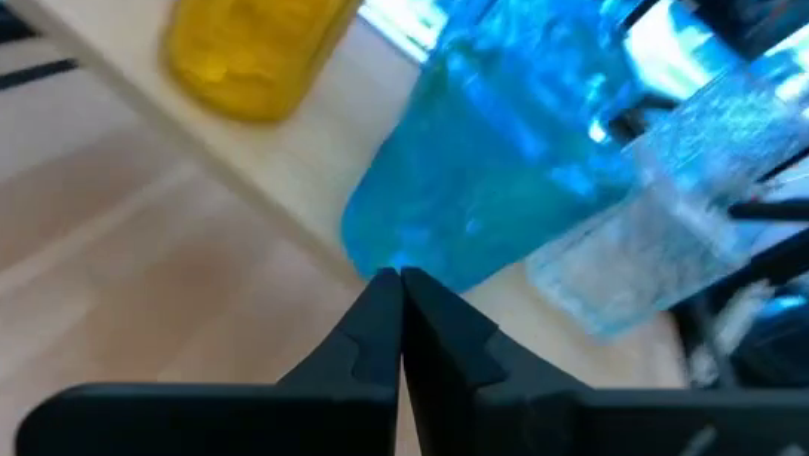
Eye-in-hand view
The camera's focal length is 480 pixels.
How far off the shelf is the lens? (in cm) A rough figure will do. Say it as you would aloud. twelve centimetres
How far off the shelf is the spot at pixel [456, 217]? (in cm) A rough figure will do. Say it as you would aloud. four centimetres
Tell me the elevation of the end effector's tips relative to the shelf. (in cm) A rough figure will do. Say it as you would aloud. four centimetres
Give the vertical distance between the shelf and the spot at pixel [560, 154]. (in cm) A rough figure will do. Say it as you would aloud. seven centimetres
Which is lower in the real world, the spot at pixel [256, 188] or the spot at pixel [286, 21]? the spot at pixel [256, 188]
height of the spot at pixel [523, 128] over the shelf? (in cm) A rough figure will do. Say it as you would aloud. seven centimetres
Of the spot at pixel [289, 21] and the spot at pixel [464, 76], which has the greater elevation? the spot at pixel [464, 76]
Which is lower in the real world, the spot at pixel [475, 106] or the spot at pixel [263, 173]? the spot at pixel [263, 173]
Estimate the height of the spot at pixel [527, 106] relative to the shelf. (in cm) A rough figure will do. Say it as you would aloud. eight centimetres
